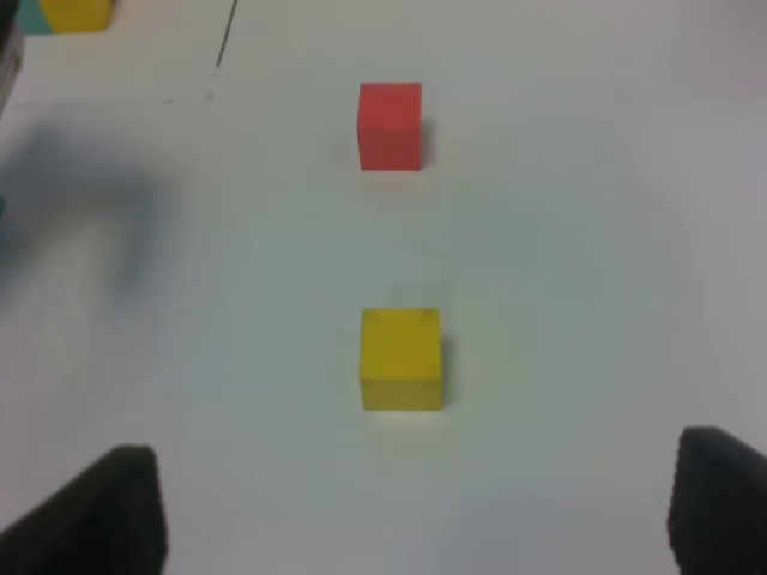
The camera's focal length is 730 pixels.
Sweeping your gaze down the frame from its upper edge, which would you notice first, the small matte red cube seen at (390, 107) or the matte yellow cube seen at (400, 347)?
the small matte red cube
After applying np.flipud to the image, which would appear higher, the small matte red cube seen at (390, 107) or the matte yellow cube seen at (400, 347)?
the matte yellow cube
